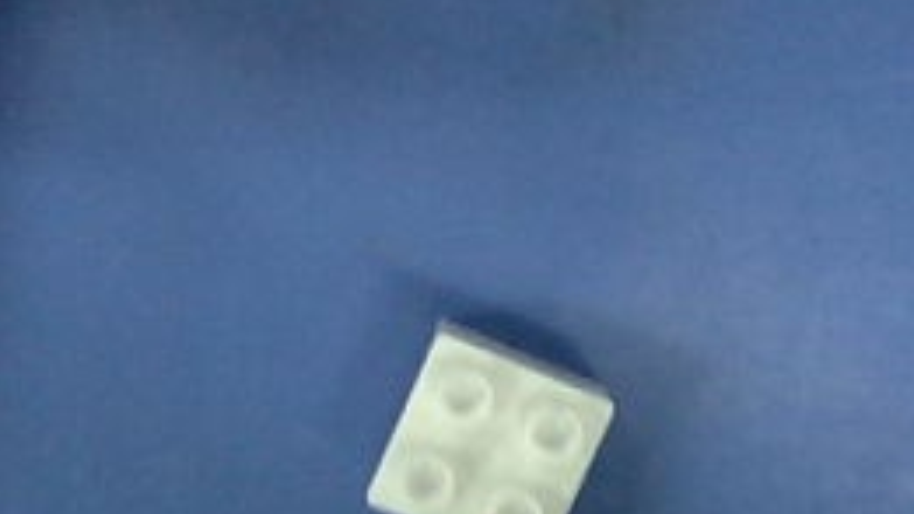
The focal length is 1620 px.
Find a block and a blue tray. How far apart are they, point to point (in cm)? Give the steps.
Block: at (499, 431), depth ≈ 27.0 cm
Blue tray: at (887, 1), depth ≈ 27.6 cm
Difference in the image plane ≈ 9.8 cm
Depth difference = 27.6 − 27.0 = 0.6 cm
Total distance = √(difference in the image plane² + depth difference²) = √(9.8² + 0.6²) = 9.8 cm
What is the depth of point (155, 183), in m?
0.283
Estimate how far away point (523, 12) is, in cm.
27.7
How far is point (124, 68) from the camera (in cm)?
27.9
